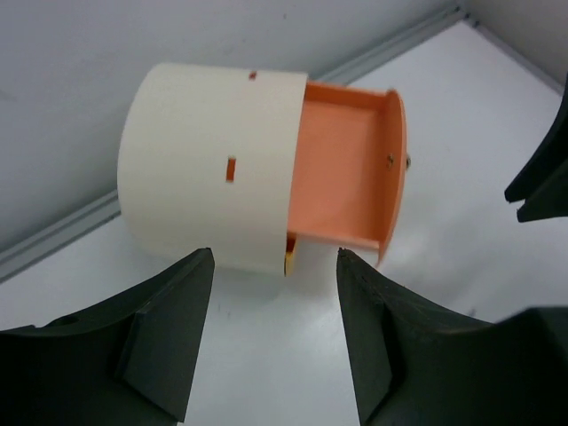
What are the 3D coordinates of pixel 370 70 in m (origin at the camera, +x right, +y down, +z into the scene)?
(0.169, -0.290, 0.703)

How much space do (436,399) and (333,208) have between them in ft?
0.992

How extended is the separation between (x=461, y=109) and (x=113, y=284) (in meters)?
0.676

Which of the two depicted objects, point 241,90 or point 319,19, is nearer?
point 241,90

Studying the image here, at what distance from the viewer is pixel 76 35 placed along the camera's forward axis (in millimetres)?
392

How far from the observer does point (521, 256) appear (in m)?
0.536

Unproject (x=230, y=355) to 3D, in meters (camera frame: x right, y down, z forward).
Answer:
(-0.078, 0.194, 0.473)

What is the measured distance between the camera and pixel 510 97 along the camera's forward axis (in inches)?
26.28

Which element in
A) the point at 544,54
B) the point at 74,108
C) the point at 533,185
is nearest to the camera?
the point at 533,185

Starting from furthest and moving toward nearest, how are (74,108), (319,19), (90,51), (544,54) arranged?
(544,54) > (319,19) > (74,108) > (90,51)

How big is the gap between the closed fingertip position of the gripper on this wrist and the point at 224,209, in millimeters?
180

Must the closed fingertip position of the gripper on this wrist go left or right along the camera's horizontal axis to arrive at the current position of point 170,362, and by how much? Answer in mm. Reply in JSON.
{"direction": "left", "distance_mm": 27}

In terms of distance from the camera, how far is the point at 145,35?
0.442 metres

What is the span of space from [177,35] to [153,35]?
3.2 cm

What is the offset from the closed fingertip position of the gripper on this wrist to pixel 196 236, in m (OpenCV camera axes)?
(-0.083, 0.004, 0.194)

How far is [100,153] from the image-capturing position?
0.532 metres

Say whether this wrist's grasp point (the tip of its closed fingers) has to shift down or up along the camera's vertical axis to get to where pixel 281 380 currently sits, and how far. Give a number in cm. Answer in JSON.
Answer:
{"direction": "down", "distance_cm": 20.4}

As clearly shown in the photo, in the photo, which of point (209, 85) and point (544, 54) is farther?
point (544, 54)

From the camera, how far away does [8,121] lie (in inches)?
16.05

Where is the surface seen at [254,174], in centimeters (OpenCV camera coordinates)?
(-3.0, -3.5, 31.2)

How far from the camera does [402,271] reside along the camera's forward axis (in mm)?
525

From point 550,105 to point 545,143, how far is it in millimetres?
460

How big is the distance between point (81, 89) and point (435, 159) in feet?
1.814

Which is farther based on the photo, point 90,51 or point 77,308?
point 77,308

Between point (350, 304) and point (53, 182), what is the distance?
54.3 centimetres

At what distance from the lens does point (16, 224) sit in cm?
52.1

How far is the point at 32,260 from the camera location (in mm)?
524
